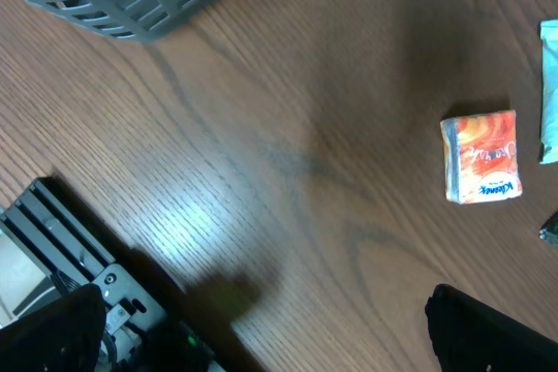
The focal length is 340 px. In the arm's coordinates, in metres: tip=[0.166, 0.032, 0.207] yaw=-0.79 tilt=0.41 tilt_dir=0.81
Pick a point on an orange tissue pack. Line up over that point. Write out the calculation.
Orange tissue pack: at (479, 135)
Where the gripper would land: (264, 211)
Error right in the image: about 0.175 m
Error up in the image: about 0.067 m
Image right, in the arm's axes = (cos(yaw), sin(yaw)) = (cos(-0.79), sin(-0.79)) = (0.704, -0.710)
Image up, in the arm's axes = (-sin(yaw), cos(yaw)) = (0.710, 0.704)
Move = error right * image right + error up * image up = 0.175 * (0.704, -0.710) + 0.067 * (0.710, 0.704) = (0.171, -0.077) m
Goal = tip + move = (0.166, 0.032) + (0.171, -0.077) = (0.337, -0.045) m
Length of the move = sqrt(0.171^2 + (-0.077)^2) = 0.188 m
Lined up before moving (within 0.02 m)? 0.188 >= 0.02, so no
